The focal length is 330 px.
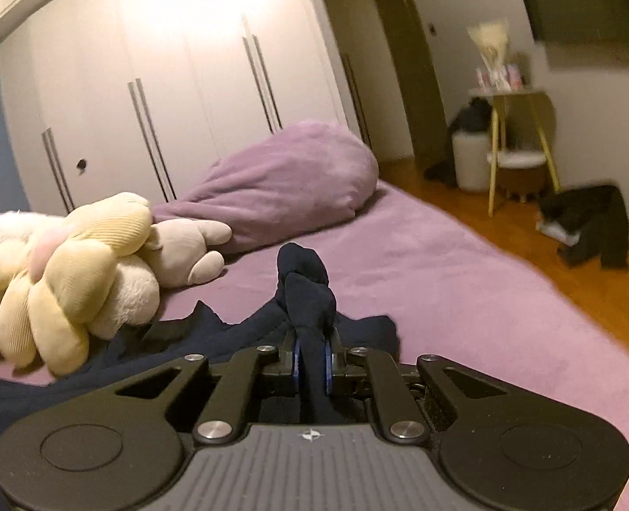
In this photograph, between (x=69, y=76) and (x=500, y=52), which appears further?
(x=69, y=76)

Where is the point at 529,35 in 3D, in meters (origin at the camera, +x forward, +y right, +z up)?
(1.201, 1.199, 1.224)

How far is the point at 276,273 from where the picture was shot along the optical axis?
23.11 inches

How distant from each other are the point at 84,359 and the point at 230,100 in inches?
69.38

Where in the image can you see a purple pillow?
[288, 184]

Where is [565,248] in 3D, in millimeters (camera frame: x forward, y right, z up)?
(1114, 1091, 30)

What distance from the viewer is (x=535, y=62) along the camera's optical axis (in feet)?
4.184

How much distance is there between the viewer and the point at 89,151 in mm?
1757

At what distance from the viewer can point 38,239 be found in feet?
1.831

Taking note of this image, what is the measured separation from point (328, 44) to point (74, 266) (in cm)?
191.5

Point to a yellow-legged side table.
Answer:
(501,96)

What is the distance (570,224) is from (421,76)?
2.194 metres

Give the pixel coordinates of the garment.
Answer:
[87,381]

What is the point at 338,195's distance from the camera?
2.276 ft

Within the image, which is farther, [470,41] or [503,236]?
[470,41]

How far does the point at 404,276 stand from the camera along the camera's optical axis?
1.451ft

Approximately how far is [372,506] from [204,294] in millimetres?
589

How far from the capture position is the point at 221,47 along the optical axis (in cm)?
166.0

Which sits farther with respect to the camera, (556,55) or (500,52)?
(500,52)

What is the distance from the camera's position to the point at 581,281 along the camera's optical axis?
969 mm
